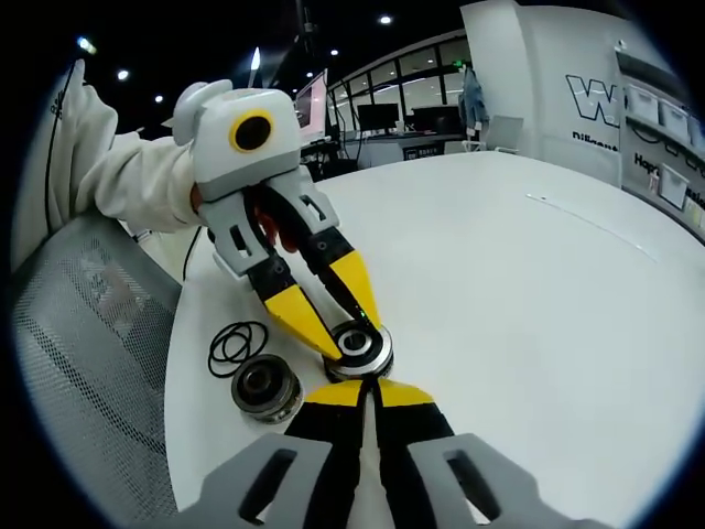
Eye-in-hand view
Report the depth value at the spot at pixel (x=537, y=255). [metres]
0.197 metres
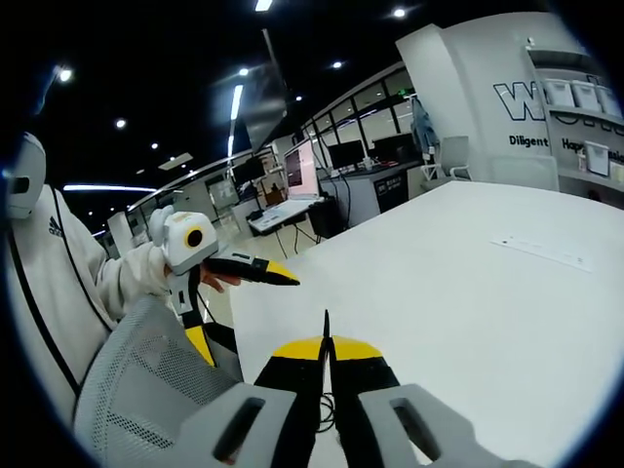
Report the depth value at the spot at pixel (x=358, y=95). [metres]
3.573 metres
